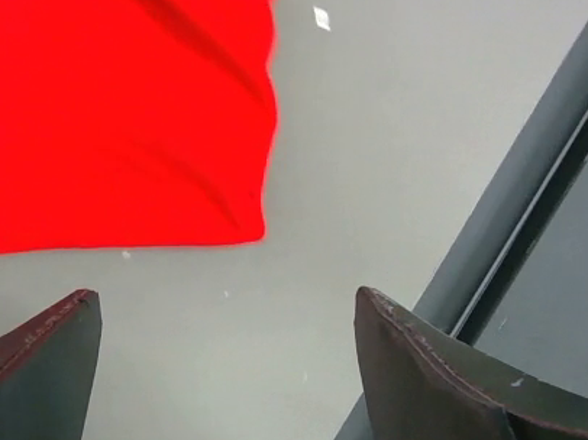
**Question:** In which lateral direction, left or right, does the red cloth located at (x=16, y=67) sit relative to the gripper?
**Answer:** left

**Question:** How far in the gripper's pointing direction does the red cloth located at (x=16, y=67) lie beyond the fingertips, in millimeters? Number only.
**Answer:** 120

